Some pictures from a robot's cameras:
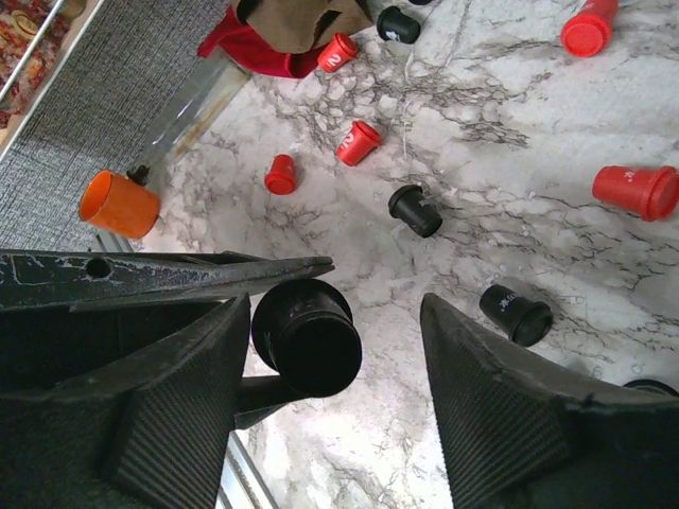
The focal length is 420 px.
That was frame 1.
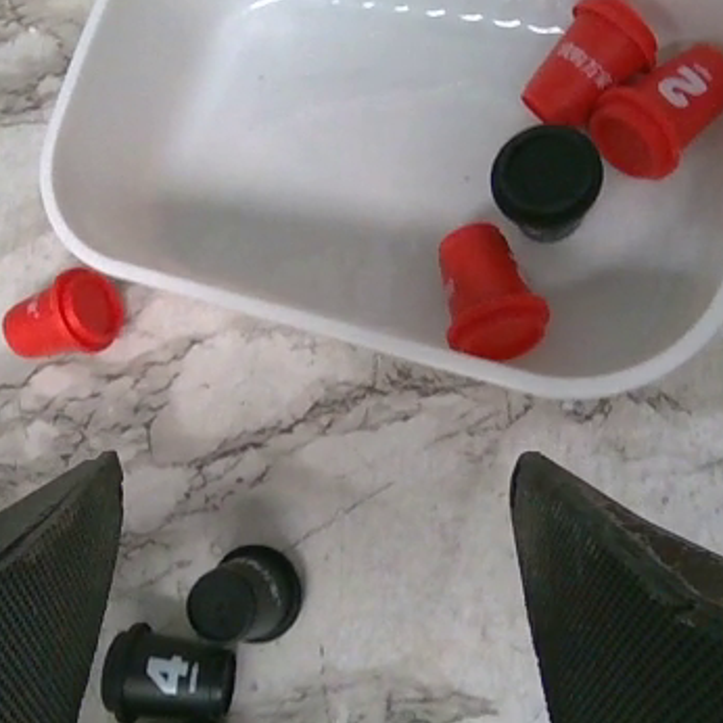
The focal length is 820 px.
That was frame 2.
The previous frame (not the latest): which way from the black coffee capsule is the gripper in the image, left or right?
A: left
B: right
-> A
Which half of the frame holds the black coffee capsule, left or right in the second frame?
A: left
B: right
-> A
